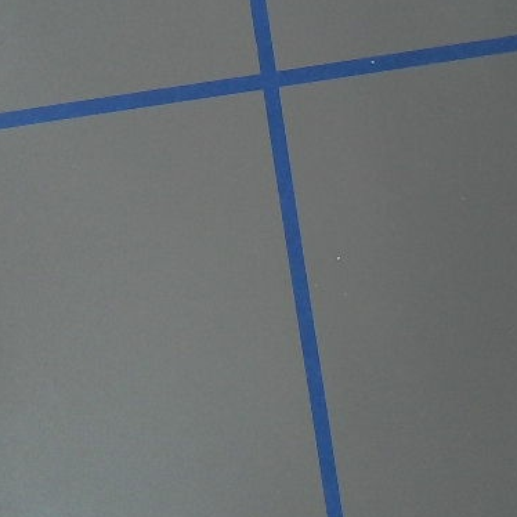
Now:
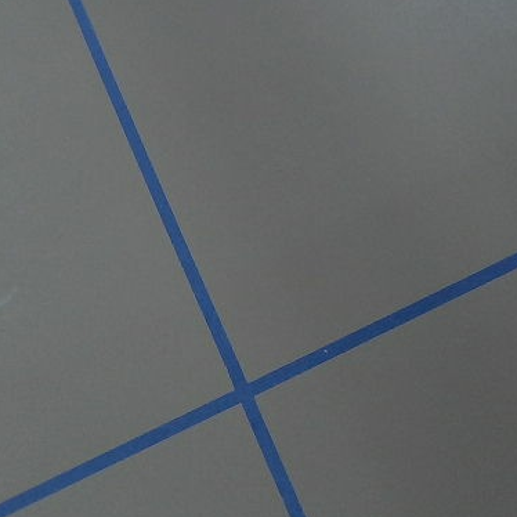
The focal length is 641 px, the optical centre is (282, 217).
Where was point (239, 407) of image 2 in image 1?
[260, 92]
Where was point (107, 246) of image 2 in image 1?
out of view
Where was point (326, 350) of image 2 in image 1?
[374, 61]
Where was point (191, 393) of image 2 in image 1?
[212, 62]
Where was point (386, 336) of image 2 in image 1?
[443, 66]
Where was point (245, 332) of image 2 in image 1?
[290, 14]
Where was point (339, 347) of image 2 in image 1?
[388, 62]
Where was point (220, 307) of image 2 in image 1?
out of view
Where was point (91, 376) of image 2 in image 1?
[104, 11]
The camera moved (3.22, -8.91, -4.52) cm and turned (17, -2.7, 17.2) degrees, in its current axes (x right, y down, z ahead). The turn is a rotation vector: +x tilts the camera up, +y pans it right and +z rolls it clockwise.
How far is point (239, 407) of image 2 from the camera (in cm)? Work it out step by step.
In image 1: (260, 92)
Lens distortion: small
Without the rotation = (260, 92) rotated by (-17, 2.7, -17.2) degrees = (283, 289)
Parallax in y = 289 - 407 = -118 px
Pixels from centre = 289 - 217 = 72 px
Depth = (focal length * move down - pixels from centre * move ahead) / parallax = (641 * (-8.91) - 72 * (-4.52)) / (-118) = (-5711.31 - (-325.44)) / (-118) = -5385.87 / (-118) = 45.6 cm
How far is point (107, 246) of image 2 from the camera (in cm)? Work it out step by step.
In image 1: out of view, so can't triangulate
Estimated depth ~ 49.5 cm
